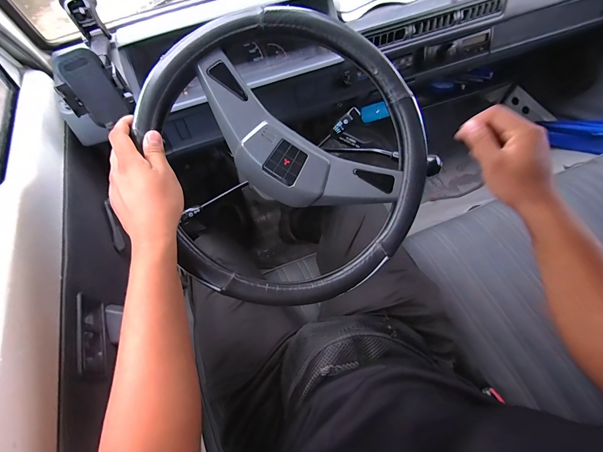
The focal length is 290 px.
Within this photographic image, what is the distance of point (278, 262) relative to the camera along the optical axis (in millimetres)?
1054

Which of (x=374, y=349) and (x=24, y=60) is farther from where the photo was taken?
(x=24, y=60)

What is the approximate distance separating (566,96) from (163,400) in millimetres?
1463

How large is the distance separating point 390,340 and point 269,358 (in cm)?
19.2

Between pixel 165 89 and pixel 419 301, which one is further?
pixel 419 301

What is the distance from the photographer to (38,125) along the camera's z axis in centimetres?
43.6

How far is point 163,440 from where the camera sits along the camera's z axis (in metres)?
0.27

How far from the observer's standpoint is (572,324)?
0.34 meters

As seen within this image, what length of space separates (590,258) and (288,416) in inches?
16.07

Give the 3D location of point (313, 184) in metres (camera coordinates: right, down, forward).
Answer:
(0.016, -0.060, 0.420)

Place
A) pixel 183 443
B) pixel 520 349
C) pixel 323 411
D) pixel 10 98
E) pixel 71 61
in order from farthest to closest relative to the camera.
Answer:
pixel 520 349 → pixel 10 98 → pixel 71 61 → pixel 323 411 → pixel 183 443

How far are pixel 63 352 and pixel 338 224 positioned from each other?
0.47 metres

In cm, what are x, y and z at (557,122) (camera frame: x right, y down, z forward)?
(90.0, -36.6, 104.3)

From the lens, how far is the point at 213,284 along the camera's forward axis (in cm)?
37.9

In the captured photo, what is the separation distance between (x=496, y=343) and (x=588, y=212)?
0.44m

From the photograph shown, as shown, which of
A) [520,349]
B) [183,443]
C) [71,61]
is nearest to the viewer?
[183,443]

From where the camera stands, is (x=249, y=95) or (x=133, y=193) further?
(x=249, y=95)

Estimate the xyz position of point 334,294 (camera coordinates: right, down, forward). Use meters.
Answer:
(0.045, 0.093, 0.409)

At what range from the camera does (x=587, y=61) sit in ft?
3.08

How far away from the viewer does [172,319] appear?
12.00 inches

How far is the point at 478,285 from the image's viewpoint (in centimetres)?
60.1

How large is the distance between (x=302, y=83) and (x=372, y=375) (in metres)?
0.52

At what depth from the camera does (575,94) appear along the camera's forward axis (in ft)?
3.35
